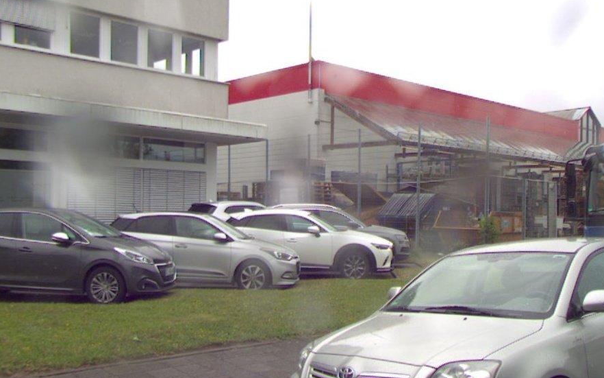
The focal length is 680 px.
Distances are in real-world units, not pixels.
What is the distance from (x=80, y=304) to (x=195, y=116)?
1228 cm

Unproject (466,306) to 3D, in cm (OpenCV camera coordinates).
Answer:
(113, 78, 472)

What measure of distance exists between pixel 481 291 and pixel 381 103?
33.3m

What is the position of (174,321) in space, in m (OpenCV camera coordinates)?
(-1.68, 1.66, 8.80)

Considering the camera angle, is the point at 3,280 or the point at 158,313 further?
the point at 3,280

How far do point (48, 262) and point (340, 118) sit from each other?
27.3 meters

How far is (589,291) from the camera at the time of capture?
444 centimetres

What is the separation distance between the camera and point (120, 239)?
10406 millimetres

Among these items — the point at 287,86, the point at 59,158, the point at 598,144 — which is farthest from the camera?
the point at 287,86

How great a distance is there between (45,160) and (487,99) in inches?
1322

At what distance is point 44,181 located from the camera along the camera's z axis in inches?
801

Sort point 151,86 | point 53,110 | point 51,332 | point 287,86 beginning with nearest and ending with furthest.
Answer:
point 51,332, point 53,110, point 151,86, point 287,86

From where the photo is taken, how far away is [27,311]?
901cm

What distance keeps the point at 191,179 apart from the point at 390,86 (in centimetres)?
1887

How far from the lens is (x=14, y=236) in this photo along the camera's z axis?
1034 cm

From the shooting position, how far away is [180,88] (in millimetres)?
23077

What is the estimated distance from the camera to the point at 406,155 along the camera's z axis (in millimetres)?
39563

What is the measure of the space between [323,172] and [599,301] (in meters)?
24.6

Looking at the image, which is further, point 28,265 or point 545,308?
point 28,265

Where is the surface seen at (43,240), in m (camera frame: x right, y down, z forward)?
(-3.95, 0.75, 10.25)

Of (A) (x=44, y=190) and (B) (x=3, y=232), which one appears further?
(A) (x=44, y=190)

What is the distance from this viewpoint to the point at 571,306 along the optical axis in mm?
4372

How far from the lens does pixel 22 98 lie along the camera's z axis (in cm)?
1753
